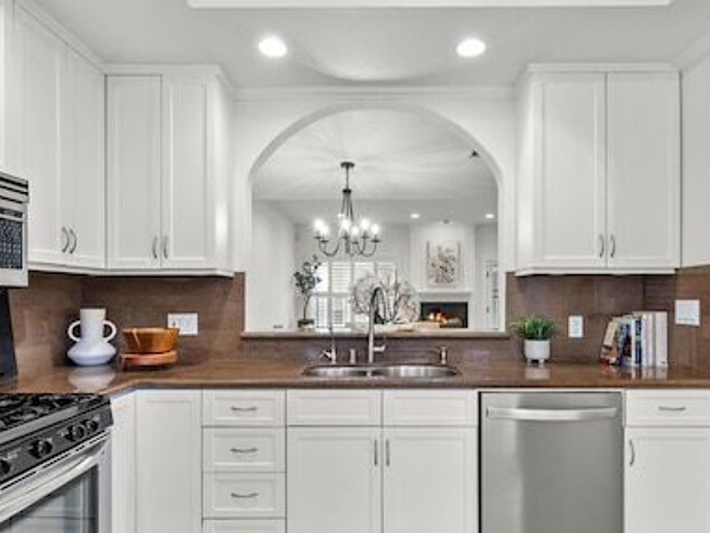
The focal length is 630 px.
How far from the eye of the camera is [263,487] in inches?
104

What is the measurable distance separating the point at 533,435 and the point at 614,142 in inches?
57.6

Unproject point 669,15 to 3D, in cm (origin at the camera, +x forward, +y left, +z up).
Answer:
(256, -128, 101)

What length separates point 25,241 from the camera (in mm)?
2348

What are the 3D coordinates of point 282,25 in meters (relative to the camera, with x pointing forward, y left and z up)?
(2.70, 0.30, 1.00)

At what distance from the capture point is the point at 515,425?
258 centimetres

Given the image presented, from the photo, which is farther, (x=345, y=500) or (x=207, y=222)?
(x=207, y=222)

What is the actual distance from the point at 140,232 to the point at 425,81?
1.62 m

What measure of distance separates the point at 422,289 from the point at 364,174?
4026 millimetres

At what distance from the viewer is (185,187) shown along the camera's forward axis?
3114 mm

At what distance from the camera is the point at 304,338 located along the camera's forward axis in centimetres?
337

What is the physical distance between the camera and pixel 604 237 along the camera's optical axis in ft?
9.84

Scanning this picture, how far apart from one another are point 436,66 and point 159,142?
4.57 ft

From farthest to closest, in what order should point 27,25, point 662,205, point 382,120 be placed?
point 382,120 > point 662,205 > point 27,25

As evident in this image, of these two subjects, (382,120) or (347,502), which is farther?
(382,120)

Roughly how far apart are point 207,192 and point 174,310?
0.71 m

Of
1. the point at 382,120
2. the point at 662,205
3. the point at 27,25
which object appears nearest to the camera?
the point at 27,25

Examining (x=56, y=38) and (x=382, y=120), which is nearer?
(x=56, y=38)

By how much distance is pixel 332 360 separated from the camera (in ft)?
10.9

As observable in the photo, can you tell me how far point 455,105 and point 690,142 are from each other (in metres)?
1.17

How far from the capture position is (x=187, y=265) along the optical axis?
3.10 meters

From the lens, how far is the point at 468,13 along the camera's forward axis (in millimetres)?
2556

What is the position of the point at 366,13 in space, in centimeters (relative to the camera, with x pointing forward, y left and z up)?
(257, -5, 100)
